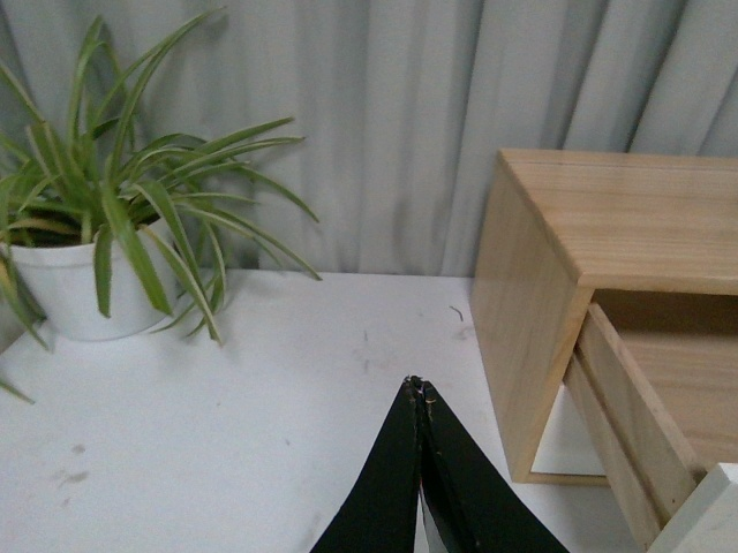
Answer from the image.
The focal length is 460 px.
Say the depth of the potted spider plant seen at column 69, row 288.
46.3 cm
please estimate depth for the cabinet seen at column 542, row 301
33.5 cm
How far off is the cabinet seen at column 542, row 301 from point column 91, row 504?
38.3 cm
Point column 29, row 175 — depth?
42.9 cm
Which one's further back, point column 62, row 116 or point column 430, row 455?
point column 62, row 116
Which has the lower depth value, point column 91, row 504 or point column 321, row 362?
point column 91, row 504
